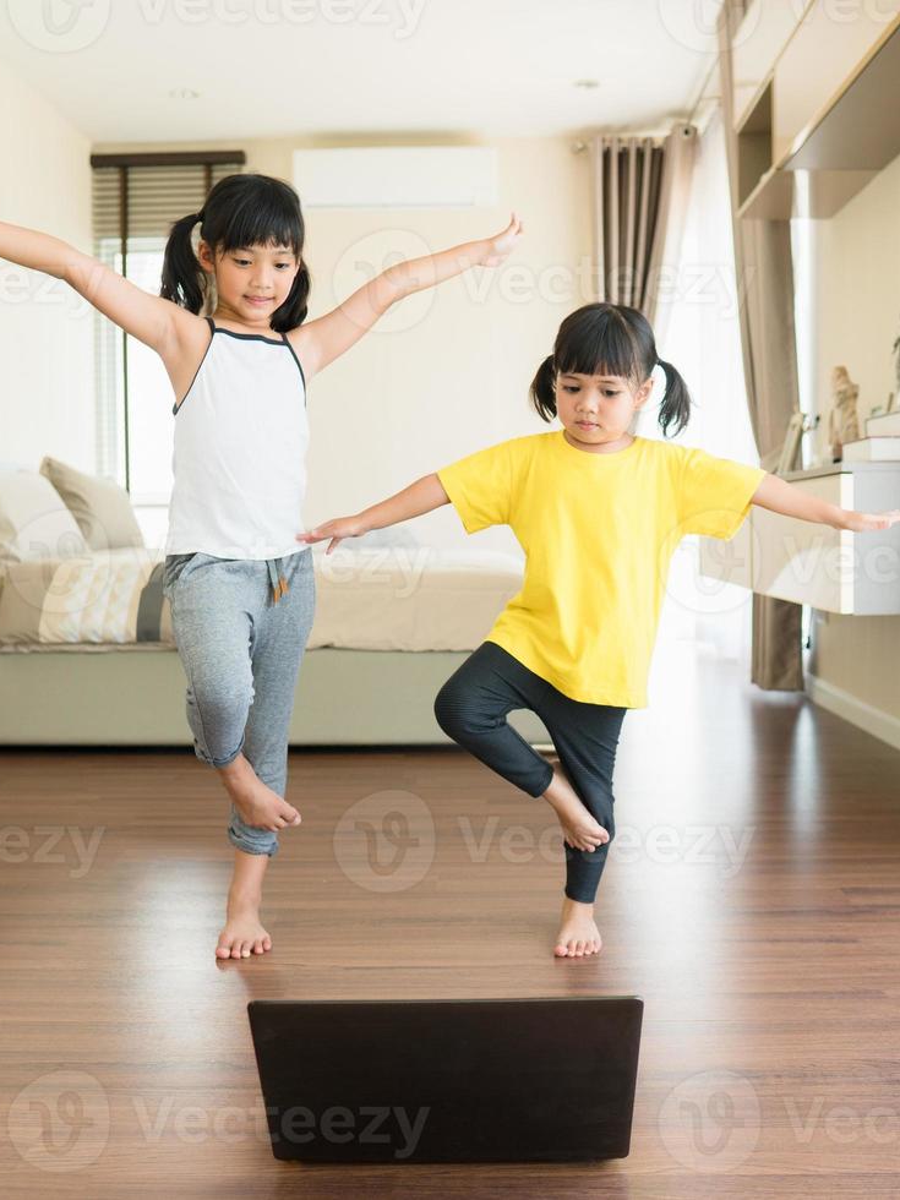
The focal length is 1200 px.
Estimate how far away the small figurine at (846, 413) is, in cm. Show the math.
Opposite edges: (838, 365), (838, 461)
Real size ≈ 30.3 cm
Size in the image = 461 - 365 = 96 px
Depth = focal length · real size / size in the image = 1200 · 30.3 / 96 = 378.8 cm
